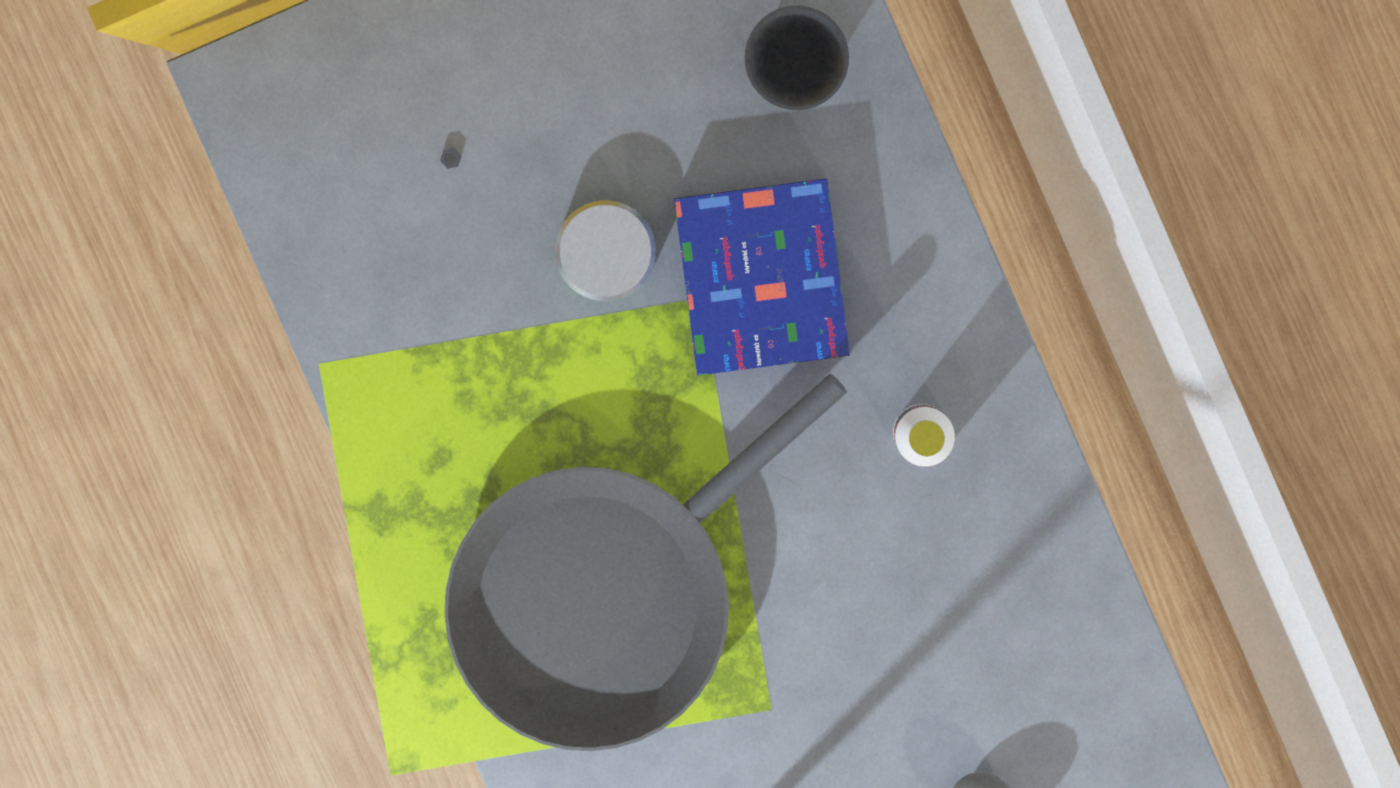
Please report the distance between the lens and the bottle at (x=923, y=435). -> Around 4.79 m.
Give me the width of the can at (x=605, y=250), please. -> Around 0.08 m.
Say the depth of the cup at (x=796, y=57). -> Around 4.90 m.
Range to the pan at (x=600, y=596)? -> Around 4.91 m.
